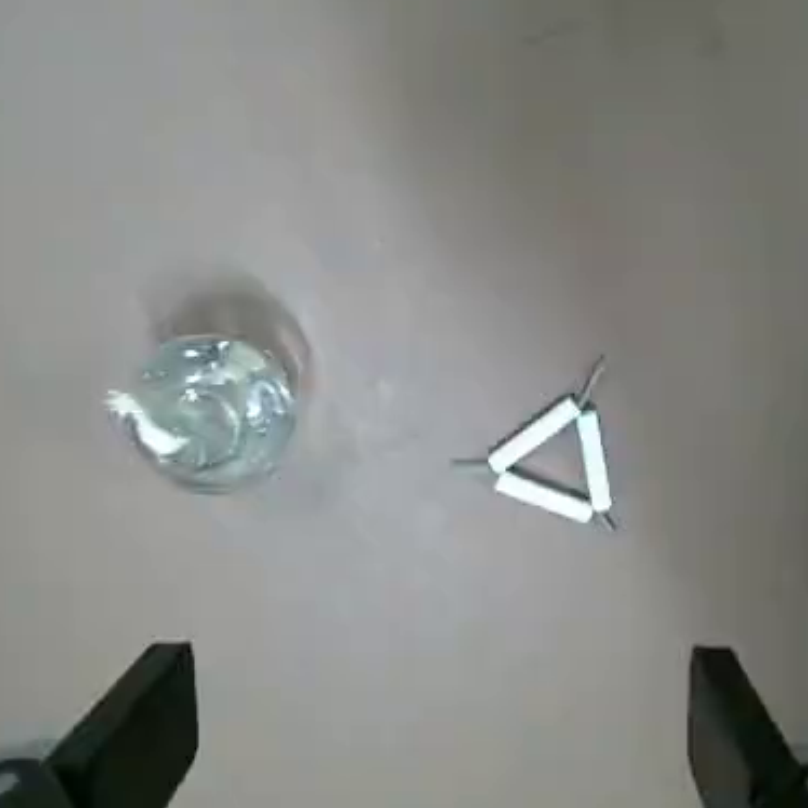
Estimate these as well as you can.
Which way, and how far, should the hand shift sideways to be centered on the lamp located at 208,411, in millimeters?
123 left
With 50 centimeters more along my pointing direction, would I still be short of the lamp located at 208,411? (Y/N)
N
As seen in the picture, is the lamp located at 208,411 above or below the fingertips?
above
